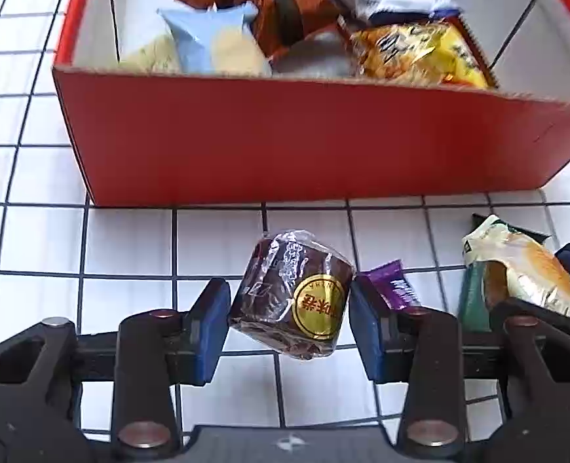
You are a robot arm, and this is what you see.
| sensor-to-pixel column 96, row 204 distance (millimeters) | 242 |
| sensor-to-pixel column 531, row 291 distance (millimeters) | 156 |
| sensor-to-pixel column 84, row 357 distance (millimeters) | 94 |
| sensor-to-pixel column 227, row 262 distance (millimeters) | 246 |
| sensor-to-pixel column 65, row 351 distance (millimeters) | 87 |
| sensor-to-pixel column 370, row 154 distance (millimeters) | 222 |
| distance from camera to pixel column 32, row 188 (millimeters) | 241 |
